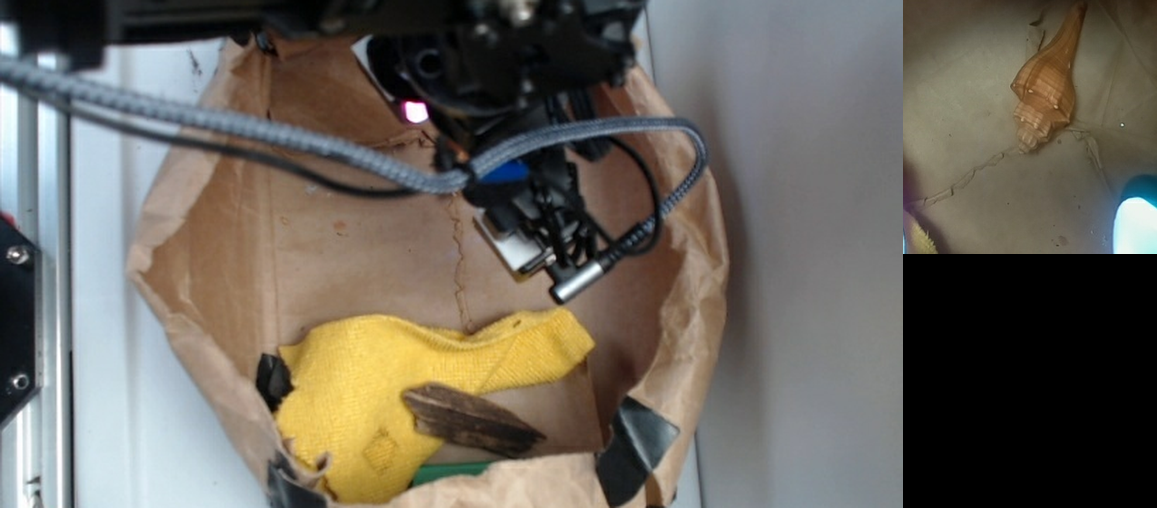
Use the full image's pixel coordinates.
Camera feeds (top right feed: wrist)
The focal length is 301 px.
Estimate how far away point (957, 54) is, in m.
0.169
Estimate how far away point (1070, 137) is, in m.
0.167
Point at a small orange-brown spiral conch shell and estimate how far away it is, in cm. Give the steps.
Location: (1044, 85)
Edges: (1018, 73), (1072, 79)
Span in pixels = √((1072 - 1018)² + (79 - 73)²) = 54 px
Real span ≈ 2.7 cm
Depth = focal length × real span / span in pixels = 301 × 2.7 / 54 = 15.1 cm
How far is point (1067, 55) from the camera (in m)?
0.158
